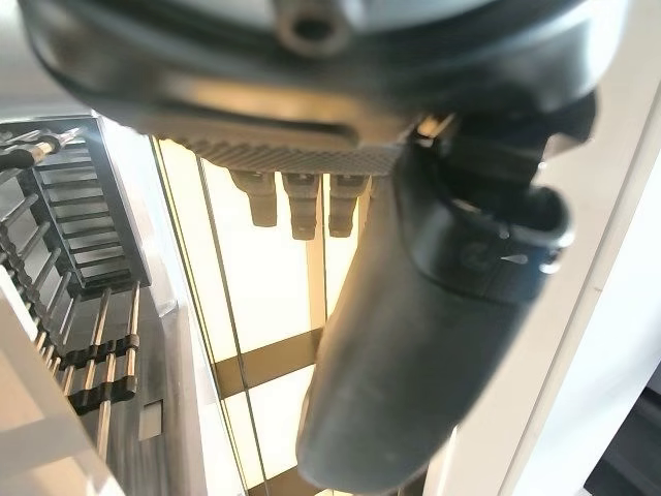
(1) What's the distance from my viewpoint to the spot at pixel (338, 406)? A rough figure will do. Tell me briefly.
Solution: Looking through the camera, the spot at pixel (338, 406) is about 7 cm away.
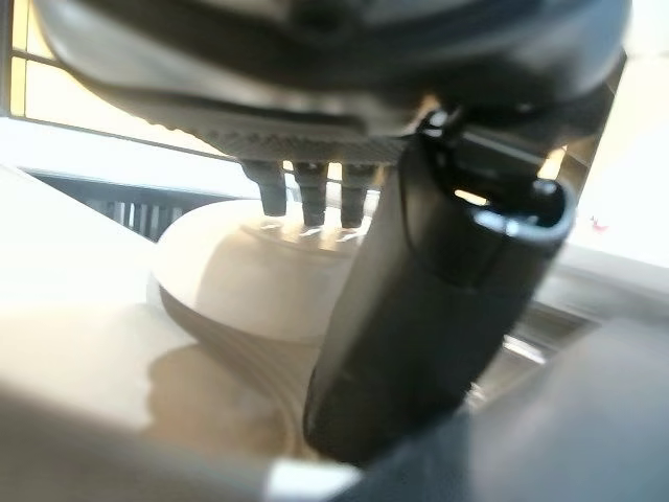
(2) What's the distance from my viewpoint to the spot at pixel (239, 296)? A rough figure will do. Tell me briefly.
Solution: Looking through the camera, the spot at pixel (239, 296) is about 11 cm away.
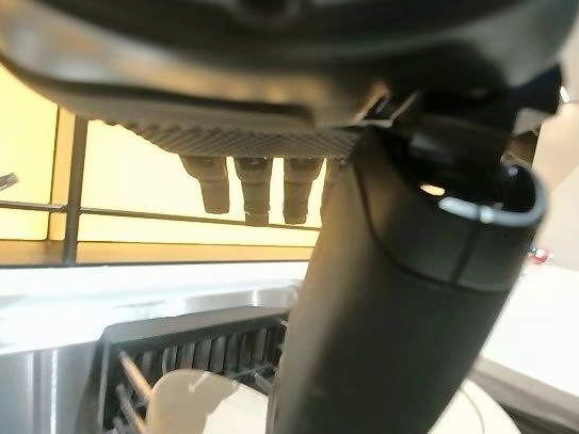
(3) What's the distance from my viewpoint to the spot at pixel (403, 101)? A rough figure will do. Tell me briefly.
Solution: Looking through the camera, the spot at pixel (403, 101) is about 6 cm away.
